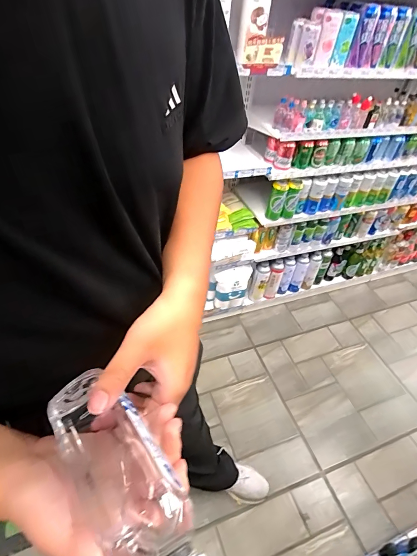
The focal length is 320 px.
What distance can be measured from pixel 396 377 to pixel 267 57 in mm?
1524

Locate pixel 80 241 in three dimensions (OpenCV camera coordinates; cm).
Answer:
(-9.9, -2.8, 24.8)

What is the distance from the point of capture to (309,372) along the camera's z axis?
1557mm

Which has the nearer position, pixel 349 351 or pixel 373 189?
pixel 373 189

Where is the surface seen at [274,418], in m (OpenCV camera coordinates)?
(0.290, 0.615, 1.387)

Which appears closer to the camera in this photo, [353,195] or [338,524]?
[338,524]

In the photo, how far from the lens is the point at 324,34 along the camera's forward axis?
971mm

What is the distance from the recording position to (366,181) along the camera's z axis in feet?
4.696

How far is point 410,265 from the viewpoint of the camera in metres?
2.189

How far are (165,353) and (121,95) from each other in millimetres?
208

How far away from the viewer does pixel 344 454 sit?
1.292 meters

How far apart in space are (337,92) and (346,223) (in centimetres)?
61.0

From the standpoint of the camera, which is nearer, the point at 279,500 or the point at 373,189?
the point at 279,500

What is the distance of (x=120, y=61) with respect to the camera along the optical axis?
0.659 ft

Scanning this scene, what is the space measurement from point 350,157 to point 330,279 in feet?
2.433

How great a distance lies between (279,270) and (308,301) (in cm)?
39.5

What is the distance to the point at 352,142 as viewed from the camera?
4.267ft

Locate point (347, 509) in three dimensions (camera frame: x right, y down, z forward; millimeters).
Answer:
(510, 846, 1163)

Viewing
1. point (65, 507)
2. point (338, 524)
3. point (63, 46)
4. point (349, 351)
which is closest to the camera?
point (63, 46)

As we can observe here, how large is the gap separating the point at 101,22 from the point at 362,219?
1.681m

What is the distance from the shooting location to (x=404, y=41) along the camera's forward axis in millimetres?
1089

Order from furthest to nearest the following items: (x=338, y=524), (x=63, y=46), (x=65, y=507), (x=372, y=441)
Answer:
(x=372, y=441)
(x=338, y=524)
(x=65, y=507)
(x=63, y=46)

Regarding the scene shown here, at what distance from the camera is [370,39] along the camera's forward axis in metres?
1.030
